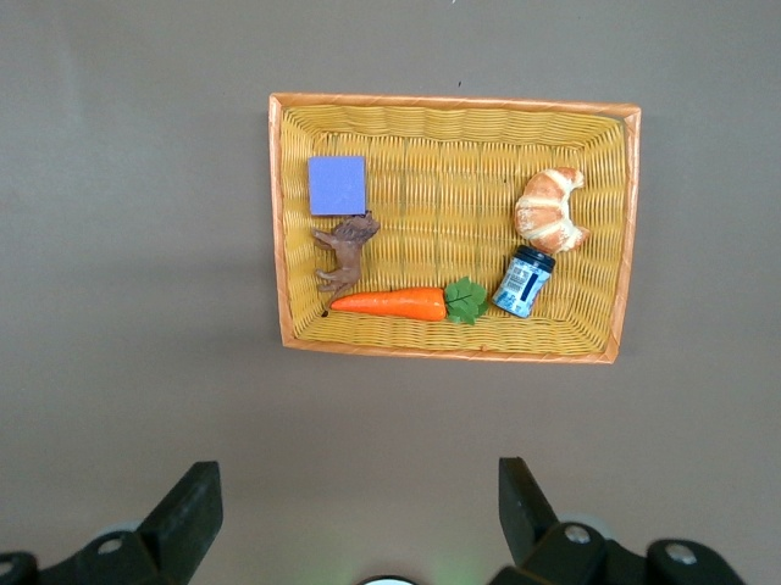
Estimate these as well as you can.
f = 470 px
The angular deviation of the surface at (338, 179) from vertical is 85°.
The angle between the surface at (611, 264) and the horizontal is 66°.
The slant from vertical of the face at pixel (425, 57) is 90°.
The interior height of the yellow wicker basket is 6.7 cm.
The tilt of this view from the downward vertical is 11°.
